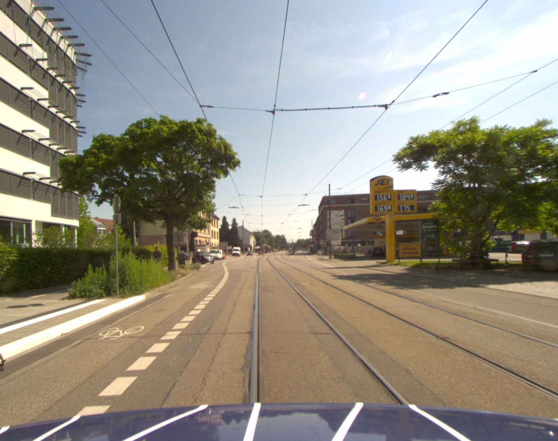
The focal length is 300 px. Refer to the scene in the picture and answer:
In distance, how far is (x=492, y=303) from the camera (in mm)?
8952

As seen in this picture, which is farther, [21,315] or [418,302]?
[418,302]

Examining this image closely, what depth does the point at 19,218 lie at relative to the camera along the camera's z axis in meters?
20.3

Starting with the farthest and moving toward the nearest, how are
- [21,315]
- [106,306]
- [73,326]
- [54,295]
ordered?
[54,295], [106,306], [21,315], [73,326]

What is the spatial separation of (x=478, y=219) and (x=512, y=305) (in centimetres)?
1240

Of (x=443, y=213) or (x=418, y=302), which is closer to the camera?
(x=418, y=302)

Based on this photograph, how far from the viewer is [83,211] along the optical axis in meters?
28.4

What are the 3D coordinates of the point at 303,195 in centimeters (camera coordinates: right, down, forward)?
(159, -163, 2124)

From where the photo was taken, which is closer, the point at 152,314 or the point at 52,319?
the point at 52,319

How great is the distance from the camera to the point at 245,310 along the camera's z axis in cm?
803

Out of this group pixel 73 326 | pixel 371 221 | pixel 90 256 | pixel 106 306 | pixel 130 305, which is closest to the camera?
pixel 73 326

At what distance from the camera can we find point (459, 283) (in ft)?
45.5

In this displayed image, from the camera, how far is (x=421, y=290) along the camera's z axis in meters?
11.8

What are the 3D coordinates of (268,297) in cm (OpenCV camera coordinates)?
(-42, 265, 1016)

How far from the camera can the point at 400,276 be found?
17555mm

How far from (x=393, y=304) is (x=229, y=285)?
7.48 meters

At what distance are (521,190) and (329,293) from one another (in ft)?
39.3

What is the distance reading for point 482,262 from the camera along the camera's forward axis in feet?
59.7

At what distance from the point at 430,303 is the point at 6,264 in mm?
14328

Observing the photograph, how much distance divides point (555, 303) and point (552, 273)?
370 inches

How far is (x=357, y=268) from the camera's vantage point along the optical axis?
80.3 ft

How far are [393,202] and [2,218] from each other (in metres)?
30.2

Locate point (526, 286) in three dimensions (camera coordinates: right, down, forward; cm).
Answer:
(952, 261, 1221)
